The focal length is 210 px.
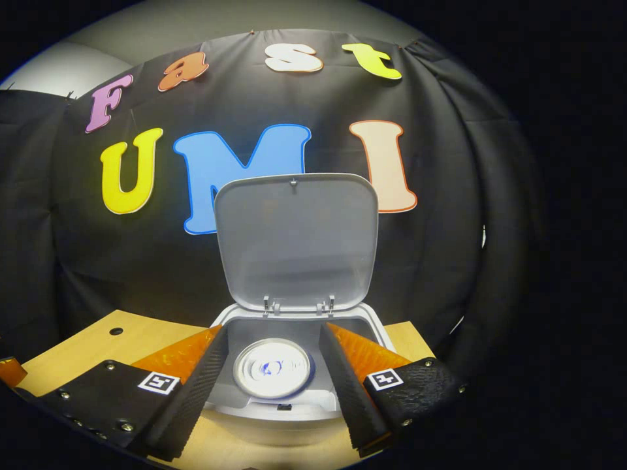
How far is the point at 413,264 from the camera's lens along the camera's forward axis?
0.541 metres

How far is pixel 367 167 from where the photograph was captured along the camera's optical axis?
0.486 metres

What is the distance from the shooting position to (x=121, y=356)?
0.267 m

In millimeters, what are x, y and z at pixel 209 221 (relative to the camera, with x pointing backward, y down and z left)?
(-463, -39, 251)

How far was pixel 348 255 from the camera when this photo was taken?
0.260 meters

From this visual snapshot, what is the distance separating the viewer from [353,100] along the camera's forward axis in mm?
455

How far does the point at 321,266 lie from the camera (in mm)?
263

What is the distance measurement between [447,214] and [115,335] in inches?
42.17

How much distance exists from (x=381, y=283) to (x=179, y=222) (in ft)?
1.864

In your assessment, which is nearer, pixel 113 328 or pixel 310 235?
pixel 310 235

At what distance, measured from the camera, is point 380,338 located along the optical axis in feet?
0.688

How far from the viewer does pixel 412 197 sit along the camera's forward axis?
20.03 inches

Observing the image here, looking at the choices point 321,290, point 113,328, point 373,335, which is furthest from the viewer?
point 113,328

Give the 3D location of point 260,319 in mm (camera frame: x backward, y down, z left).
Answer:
(-263, 135, 70)

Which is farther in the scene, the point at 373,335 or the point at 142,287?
the point at 142,287

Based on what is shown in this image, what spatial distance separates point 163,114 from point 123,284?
638mm

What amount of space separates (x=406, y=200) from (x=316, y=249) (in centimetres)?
37.4

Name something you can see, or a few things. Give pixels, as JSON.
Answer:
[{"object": "pop can", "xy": [273, 369]}]
